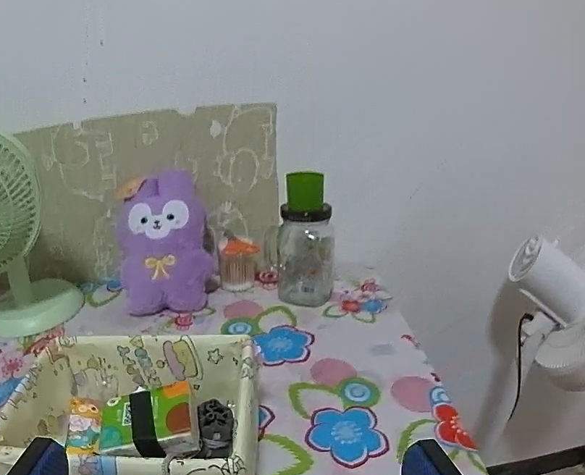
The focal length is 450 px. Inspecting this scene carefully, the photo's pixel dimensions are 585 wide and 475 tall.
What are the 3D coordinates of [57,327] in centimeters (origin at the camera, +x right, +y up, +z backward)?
(-34.5, -12.4, -58.2)

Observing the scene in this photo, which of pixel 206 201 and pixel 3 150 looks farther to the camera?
pixel 206 201

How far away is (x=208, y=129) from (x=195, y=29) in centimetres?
16.5

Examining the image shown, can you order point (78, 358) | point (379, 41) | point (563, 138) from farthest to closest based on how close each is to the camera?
point (563, 138) → point (379, 41) → point (78, 358)

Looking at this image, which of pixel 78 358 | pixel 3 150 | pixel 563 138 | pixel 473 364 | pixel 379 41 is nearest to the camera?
pixel 78 358

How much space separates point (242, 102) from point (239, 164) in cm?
10.2

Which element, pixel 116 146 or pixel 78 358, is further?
pixel 116 146

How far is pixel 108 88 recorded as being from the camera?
2.105 ft

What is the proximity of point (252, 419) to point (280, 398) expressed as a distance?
14.9cm

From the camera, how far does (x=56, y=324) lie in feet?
1.930

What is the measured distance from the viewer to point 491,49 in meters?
0.688

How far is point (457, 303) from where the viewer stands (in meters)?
0.838

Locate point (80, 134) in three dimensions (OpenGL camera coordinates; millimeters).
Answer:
(-336, 181, -657)

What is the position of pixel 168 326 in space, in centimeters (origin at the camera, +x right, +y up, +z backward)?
(-16.9, -12.0, -58.4)

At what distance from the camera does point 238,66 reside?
661mm

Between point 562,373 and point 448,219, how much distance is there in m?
0.338

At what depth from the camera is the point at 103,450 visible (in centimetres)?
26.5

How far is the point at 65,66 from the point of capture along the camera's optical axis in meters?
0.618

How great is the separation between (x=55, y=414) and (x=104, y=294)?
0.364m

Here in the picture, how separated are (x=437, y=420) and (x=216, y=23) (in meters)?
0.618

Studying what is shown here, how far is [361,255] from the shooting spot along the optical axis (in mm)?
784

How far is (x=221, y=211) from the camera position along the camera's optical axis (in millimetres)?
731

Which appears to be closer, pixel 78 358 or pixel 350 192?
pixel 78 358
